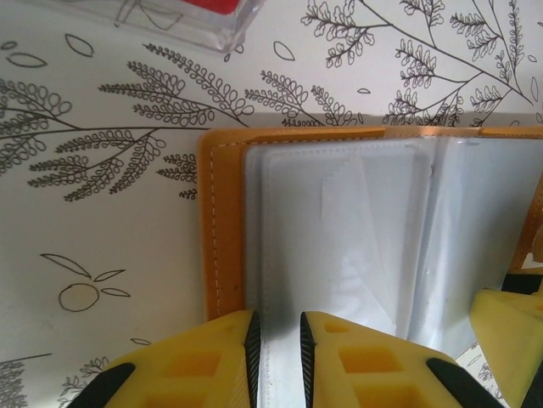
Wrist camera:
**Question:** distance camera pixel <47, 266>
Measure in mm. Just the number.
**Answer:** 77

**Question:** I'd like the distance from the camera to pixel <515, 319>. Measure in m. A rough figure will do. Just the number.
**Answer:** 0.11

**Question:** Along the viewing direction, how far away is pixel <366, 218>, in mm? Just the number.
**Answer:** 105

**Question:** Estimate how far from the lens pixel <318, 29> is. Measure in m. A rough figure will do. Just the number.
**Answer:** 0.09

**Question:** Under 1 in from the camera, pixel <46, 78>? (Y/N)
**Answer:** N

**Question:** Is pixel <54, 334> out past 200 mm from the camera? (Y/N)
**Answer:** N

